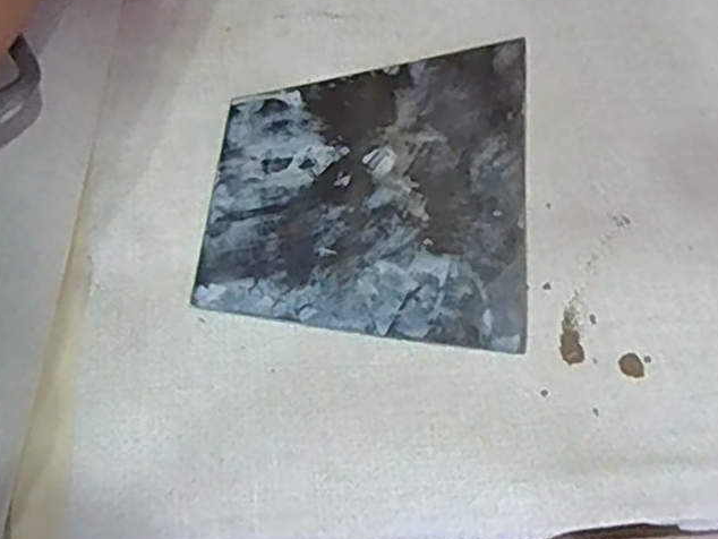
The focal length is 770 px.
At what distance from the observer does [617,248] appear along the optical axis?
0.24m

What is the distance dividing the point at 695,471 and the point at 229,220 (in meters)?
0.15

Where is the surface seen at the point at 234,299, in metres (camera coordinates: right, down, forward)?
(-0.037, 0.009, 0.229)

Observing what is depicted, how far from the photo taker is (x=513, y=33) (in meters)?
0.28

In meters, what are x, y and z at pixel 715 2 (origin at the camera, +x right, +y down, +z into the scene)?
(0.130, -0.098, 0.288)

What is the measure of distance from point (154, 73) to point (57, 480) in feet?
0.46

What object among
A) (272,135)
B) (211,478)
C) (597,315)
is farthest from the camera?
(272,135)

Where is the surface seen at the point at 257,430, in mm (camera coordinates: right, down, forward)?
(-28, 44, 210)

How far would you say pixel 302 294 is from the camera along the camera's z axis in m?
0.23

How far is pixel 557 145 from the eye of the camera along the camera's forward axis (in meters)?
0.26

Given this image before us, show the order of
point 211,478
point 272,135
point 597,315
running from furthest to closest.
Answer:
point 272,135, point 597,315, point 211,478

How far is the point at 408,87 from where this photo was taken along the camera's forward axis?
0.868ft

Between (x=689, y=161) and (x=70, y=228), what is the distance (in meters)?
0.20

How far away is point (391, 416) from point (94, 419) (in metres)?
0.08

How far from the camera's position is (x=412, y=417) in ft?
0.70

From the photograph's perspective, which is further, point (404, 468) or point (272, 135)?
point (272, 135)

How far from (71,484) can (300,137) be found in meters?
0.13

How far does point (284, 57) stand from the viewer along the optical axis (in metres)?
0.27

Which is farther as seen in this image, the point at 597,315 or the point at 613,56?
the point at 613,56

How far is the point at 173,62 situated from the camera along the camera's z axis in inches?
10.51

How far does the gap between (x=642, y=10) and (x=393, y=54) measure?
0.09 m

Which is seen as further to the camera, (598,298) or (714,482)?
(598,298)

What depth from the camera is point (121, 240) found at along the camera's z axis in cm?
23.7
